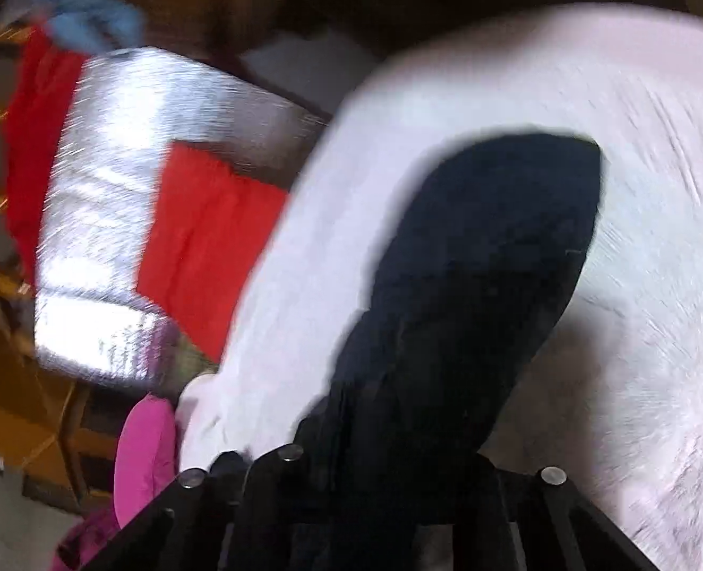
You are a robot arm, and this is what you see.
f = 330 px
When you look at this picture and think about how far things are from the camera, which would you say is nearer, the spot at x=512, y=480 or the spot at x=177, y=283?
Answer: The spot at x=512, y=480
When you look at this picture and think about how far things are from the camera, which would you say is nearer, the spot at x=223, y=213 or the spot at x=392, y=129?
Answer: The spot at x=392, y=129
When you look at this picture and think about how far things are from the camera, which would you say is nearer, the spot at x=301, y=308 or the spot at x=411, y=127?
Answer: The spot at x=411, y=127
